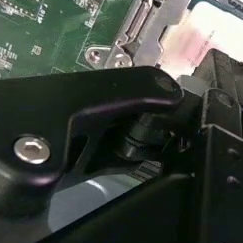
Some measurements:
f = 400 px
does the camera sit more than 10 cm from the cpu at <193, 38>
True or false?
true
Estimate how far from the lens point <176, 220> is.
7.7 cm
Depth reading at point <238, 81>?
14.0 cm
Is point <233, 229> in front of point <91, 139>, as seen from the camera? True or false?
true
